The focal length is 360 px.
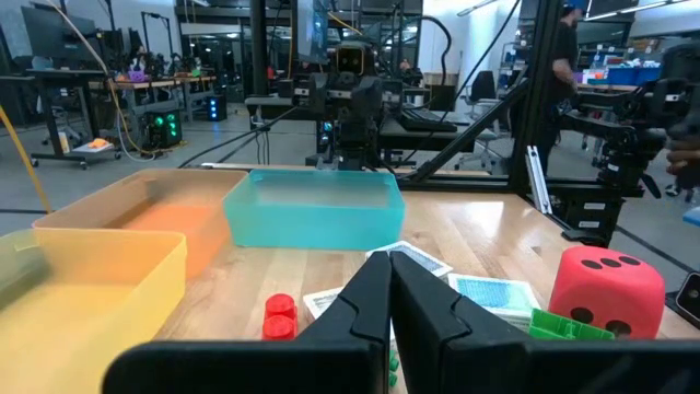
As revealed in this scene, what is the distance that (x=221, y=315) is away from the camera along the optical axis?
0.356 metres

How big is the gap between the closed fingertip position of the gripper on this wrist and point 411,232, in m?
0.454

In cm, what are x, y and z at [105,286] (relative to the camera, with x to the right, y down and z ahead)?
(-27.9, 9.6, 39.5)

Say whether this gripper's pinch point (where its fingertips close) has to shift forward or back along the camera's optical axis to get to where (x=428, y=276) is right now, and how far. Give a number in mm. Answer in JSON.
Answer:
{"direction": "back", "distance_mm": 24}

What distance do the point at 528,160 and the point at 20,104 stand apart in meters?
4.805

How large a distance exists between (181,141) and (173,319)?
424.6 centimetres

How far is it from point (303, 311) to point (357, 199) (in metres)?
0.337

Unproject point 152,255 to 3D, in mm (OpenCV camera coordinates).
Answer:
(-220, 60, 387)

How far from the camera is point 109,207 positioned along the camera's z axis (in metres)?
0.521

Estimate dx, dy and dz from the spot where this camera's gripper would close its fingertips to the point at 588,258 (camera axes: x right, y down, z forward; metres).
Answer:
(0.208, 0.035, 0.215)

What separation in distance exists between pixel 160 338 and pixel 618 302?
404mm

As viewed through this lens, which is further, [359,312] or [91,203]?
[91,203]

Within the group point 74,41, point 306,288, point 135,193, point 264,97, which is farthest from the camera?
point 74,41

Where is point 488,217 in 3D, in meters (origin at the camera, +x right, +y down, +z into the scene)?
(0.238, 0.029, 0.623)

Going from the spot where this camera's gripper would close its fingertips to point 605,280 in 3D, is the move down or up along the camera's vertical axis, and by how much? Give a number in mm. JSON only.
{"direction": "down", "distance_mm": 48}

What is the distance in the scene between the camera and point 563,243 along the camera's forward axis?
0.536 meters

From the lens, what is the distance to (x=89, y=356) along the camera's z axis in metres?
0.235

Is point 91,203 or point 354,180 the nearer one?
point 91,203

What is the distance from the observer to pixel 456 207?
0.665m

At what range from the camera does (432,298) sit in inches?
2.89

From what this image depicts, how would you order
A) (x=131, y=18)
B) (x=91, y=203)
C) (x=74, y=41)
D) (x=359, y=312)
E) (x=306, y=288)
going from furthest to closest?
1. (x=131, y=18)
2. (x=74, y=41)
3. (x=91, y=203)
4. (x=306, y=288)
5. (x=359, y=312)

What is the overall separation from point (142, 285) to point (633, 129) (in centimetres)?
88.2

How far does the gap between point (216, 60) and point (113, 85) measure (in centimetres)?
153.6

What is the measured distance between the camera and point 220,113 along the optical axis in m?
4.877

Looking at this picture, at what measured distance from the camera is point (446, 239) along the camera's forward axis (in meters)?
0.538

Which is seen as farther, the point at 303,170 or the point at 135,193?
the point at 303,170

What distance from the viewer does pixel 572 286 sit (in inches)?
12.28
